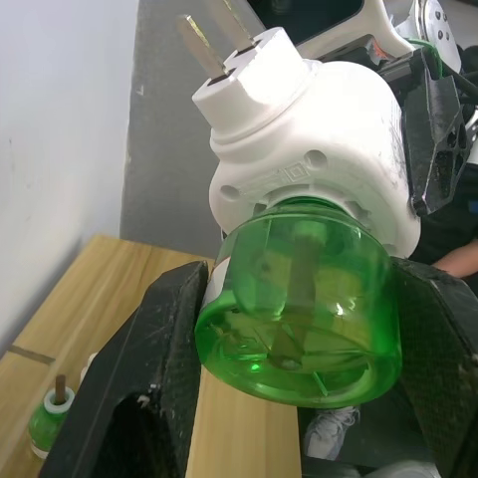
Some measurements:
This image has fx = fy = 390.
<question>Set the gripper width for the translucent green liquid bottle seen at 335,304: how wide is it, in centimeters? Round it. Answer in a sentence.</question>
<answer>The real-world width of the translucent green liquid bottle seen at 335,304 is close to 4 centimeters.</answer>
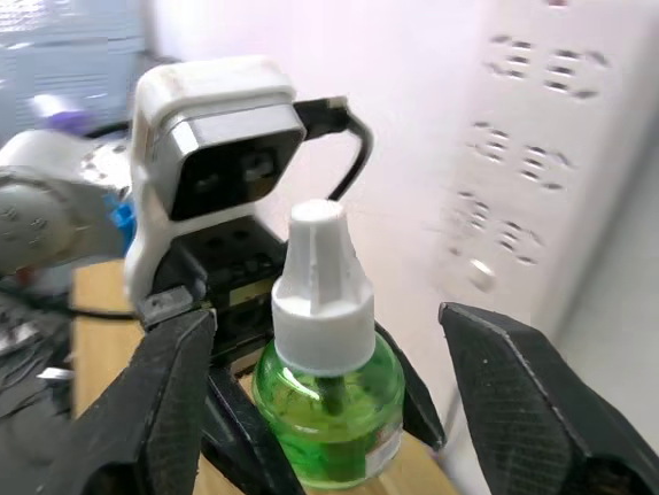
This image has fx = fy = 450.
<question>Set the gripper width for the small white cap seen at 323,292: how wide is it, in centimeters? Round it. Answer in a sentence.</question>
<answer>The real-world width of the small white cap seen at 323,292 is close to 2 centimeters.</answer>
